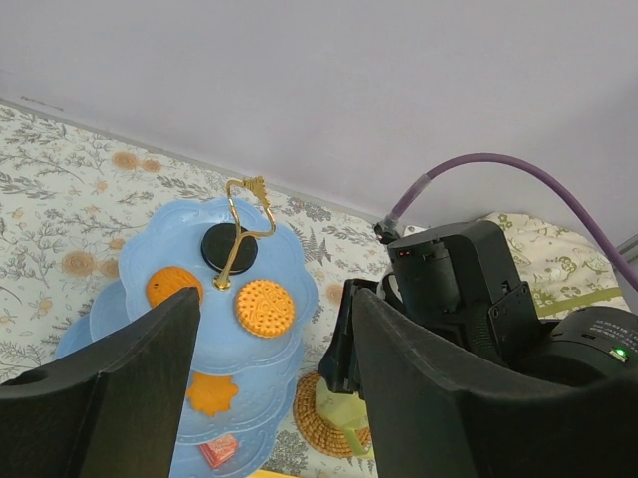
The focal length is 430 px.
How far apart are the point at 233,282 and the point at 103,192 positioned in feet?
1.183

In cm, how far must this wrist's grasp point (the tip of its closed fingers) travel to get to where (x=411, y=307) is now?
15.7

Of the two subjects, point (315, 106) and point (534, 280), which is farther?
point (534, 280)

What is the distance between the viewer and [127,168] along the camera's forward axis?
635mm

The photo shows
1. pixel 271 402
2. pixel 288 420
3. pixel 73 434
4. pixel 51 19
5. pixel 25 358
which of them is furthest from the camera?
pixel 51 19

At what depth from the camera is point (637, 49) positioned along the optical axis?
0.582 m

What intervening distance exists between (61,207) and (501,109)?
637mm

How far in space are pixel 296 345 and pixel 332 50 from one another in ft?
1.371

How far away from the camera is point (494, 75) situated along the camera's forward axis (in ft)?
1.987

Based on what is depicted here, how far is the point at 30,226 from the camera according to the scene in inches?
20.19

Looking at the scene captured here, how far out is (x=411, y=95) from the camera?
2.064 ft

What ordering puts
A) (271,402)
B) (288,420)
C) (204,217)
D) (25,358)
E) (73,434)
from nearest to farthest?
(73,434) < (204,217) < (271,402) < (25,358) < (288,420)

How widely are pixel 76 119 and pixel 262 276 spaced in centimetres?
50.6

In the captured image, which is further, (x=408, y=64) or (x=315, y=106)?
(x=315, y=106)

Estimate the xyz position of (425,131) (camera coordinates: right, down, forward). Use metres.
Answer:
(0.162, -0.165, 0.676)

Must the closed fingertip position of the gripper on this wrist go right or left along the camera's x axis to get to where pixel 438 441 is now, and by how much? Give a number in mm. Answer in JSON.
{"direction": "right", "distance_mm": 35}

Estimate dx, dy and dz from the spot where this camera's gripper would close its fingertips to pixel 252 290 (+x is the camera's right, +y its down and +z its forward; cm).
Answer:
(-3.8, 2.0, 18.6)

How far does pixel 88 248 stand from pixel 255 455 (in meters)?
0.327

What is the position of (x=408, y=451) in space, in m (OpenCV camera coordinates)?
(0.018, 0.044, 0.089)

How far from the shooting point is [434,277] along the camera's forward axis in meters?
0.268

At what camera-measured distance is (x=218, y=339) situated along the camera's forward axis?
1.019 feet

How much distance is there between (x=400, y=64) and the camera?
1.950 ft

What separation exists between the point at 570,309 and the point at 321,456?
48.5 cm

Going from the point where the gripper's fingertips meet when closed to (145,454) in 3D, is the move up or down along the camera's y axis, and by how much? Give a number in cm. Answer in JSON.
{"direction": "down", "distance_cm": 2.7}

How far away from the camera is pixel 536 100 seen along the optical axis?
63.6 centimetres

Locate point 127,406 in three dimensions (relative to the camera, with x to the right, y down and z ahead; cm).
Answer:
(-3.7, 3.3, 8.0)

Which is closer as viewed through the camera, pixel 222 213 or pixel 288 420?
pixel 222 213
